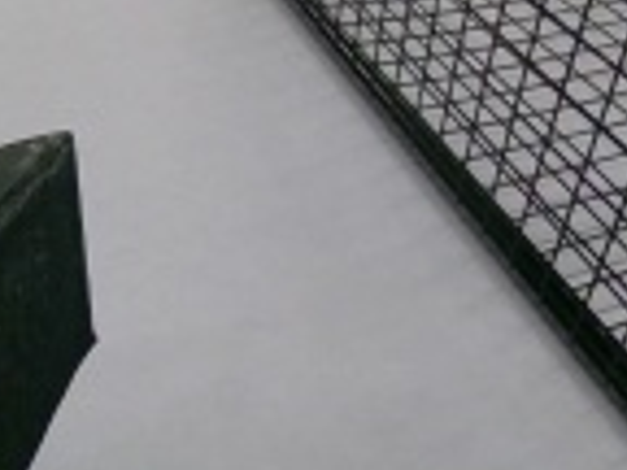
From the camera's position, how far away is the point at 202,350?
7.95 inches

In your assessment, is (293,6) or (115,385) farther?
(293,6)

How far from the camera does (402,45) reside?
282 mm

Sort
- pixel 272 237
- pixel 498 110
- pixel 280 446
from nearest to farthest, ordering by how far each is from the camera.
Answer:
pixel 280 446
pixel 272 237
pixel 498 110

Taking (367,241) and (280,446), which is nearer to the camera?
(280,446)

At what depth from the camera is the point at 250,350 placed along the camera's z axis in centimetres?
20.3

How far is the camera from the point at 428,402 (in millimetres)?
196

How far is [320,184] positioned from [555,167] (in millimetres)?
68

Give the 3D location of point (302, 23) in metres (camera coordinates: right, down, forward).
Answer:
(-0.003, -0.071, 0.312)

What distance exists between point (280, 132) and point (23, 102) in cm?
7.1

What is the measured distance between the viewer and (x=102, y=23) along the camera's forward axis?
300mm

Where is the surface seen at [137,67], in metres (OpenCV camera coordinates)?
(-0.052, -0.050, 0.283)

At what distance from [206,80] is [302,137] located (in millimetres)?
38

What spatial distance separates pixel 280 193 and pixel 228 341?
0.053 metres

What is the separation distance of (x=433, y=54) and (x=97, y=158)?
0.384ft

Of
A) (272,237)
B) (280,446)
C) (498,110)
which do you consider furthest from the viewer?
(498,110)

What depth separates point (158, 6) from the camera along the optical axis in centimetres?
31.2

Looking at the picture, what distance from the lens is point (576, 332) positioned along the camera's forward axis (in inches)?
8.26

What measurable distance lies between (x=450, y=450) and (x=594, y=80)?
0.173 m

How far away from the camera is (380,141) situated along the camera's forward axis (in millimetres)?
265

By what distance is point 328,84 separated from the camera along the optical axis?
0.932 feet

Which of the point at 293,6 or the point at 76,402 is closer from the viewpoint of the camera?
the point at 76,402

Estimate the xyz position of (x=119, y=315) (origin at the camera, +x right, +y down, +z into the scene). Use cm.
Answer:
(-4.1, 1.7, 20.8)
